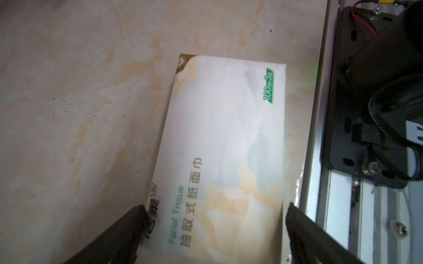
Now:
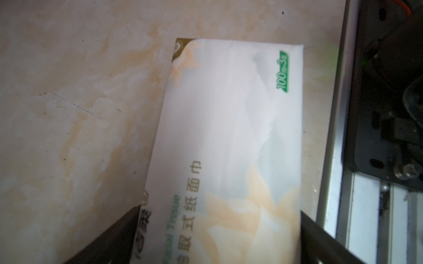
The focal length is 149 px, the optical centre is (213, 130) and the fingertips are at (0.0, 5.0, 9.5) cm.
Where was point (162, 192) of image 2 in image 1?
[169, 184]
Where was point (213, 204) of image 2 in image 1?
[211, 192]
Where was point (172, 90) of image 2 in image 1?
[175, 99]
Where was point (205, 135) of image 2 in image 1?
[204, 137]
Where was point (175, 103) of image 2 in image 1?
[178, 110]
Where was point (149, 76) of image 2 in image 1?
[151, 84]
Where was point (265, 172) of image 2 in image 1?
[253, 167]
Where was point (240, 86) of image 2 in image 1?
[233, 97]
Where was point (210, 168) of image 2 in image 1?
[208, 164]
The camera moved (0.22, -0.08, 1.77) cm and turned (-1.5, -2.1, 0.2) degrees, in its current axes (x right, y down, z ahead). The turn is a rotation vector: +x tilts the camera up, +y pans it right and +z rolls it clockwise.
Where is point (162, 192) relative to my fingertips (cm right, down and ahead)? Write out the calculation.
In image 1: (169, 184)
Lens distortion: small
Without the rotation = (169, 184) rotated by (1.5, 2.1, -0.2) degrees = (175, 179)
Shift in x = 175 - 162 = 13 px
Pixels from centre = 175 - 213 = -38 px
Depth = (focal length * move right - pixels from centre * move ahead) / shift = (149 * 0.22 - (-38) * 1.77) / 13 = (32.78 - (-67.26)) / 13 = 100.04 / 13 = 7.7 cm
Right of the camera: about -2.7 cm
Down from the camera: about 3.0 cm
From the fingertips = (right, down, depth) - fingertips = (-2.7, 3.0, 7.7) - (0.0, 5.0, 9.5) = (-2.7, -2.0, -1.8) cm
Between the fingers? no
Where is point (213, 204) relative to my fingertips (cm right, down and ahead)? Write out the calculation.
In image 1: (211, 192)
Lens distortion: small
Without the rotation = (211, 192) rotated by (1.5, 2.1, -0.2) degrees = (217, 187)
Shift in y = 187 - 204 = -17 px
Pixels from centre = 187 - 130 = 57 px
Depth = (focal length * move down - pixels from centre * move ahead) / shift = (149 * (-0.08) - 57 * 1.77) / (-17) = (-11.92 - 100.89) / (-17) = -112.81 / (-17) = 6.6 cm
Right of the camera: about 0.0 cm
Down from the camera: about 3.1 cm
From the fingertips = (right, down, depth) - fingertips = (0.0, 3.1, 6.6) - (0.0, 5.0, 9.5) = (0.0, -1.9, -2.9) cm
Between the fingers? no
